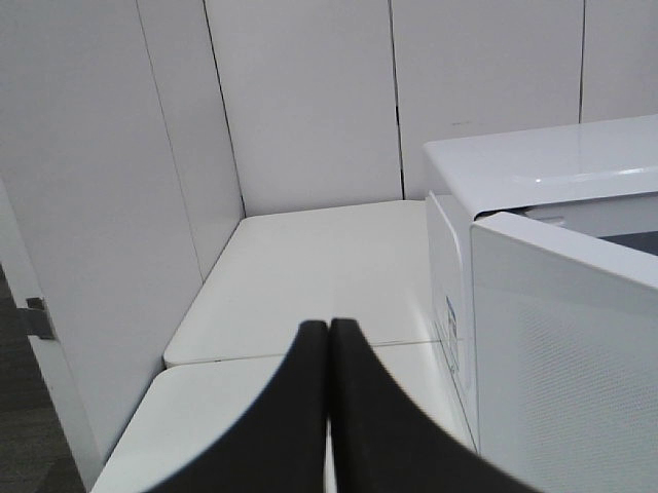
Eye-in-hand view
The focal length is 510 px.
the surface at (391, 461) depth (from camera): 6.5 cm
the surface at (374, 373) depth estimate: 9.1 cm
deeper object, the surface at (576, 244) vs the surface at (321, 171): the surface at (321, 171)
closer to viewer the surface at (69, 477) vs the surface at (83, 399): the surface at (83, 399)
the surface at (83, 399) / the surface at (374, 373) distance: 50.1 cm
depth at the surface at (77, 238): 52.1 cm
